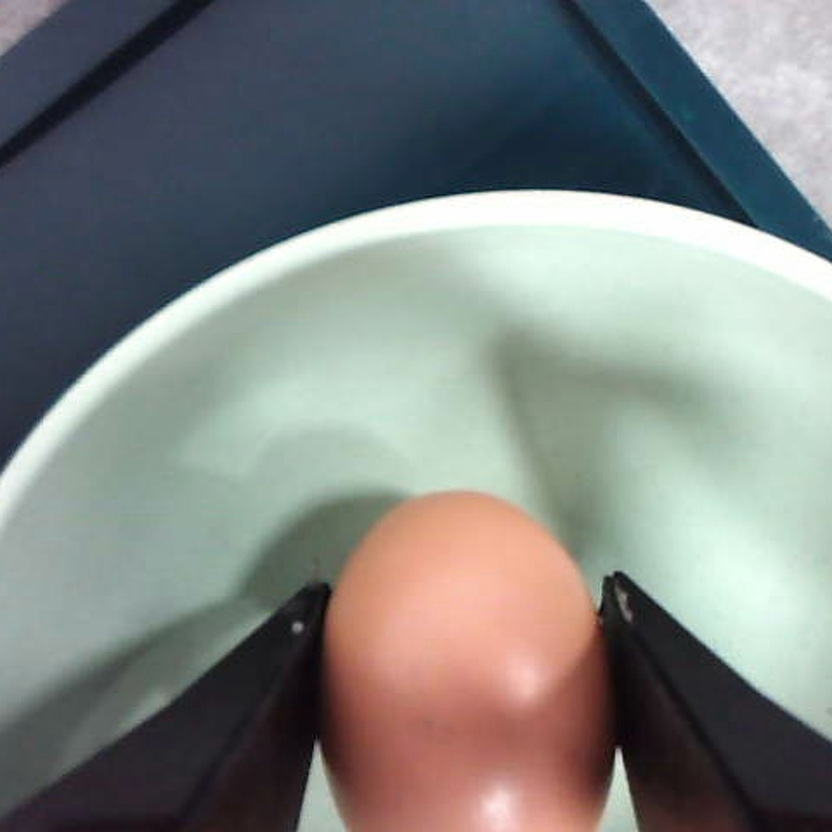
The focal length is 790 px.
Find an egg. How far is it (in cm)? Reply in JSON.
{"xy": [468, 666], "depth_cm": 9.6}
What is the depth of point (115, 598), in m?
0.107
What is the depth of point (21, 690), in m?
0.096
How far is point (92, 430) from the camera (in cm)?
8.8
